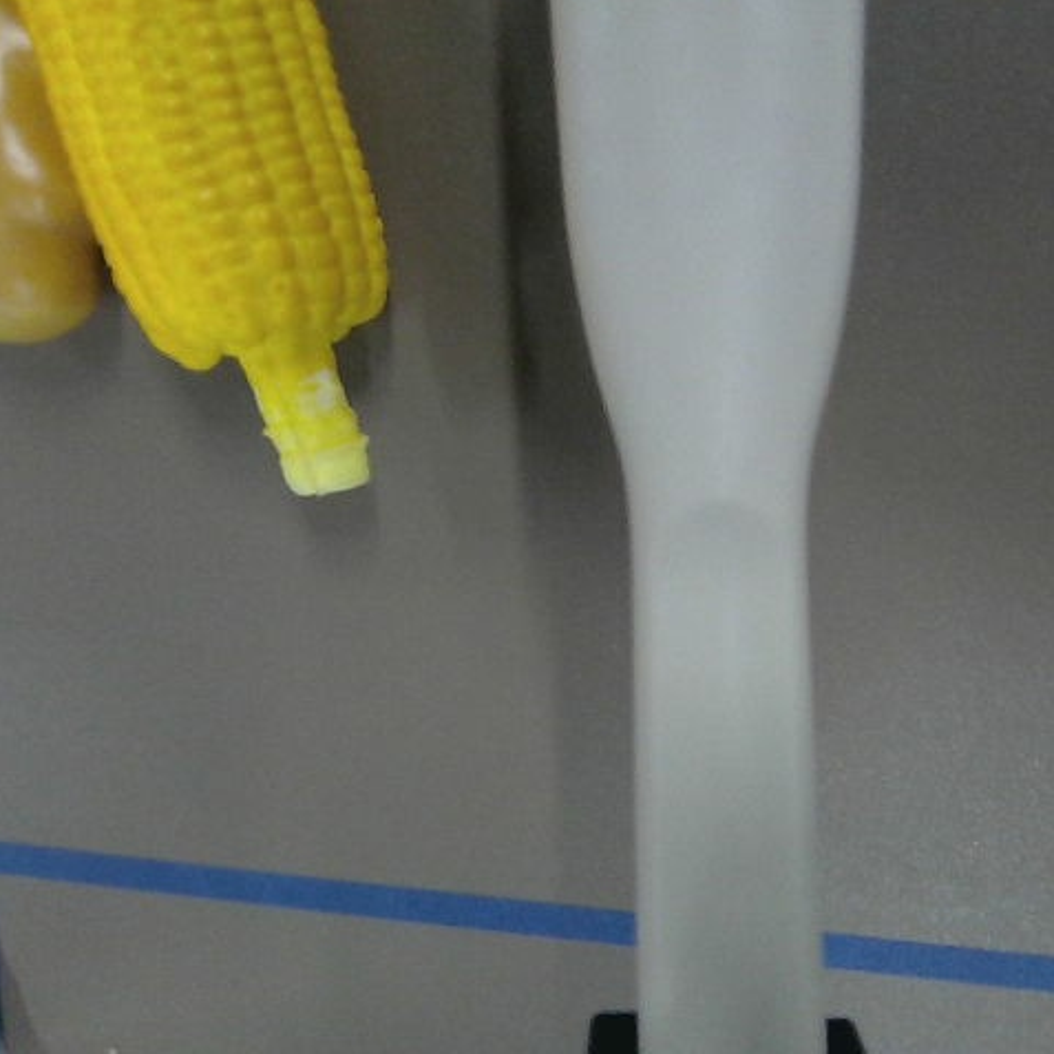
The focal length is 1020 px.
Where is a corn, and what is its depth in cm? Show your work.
Position in the image: (195, 102)
Opposite edges: (111, 264), (368, 181)
Span in pixels = √((368 - 111)² + (264 - 181)²) = 270 px
Real span ≈ 4.9 cm
Depth = focal length · real span / span in pixels = 1020 · 4.9 / 270 = 18.5 cm
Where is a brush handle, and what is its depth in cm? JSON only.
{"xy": [710, 109], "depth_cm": 12.5}
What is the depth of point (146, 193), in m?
0.177
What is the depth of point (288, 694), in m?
0.255
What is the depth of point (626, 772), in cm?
24.9
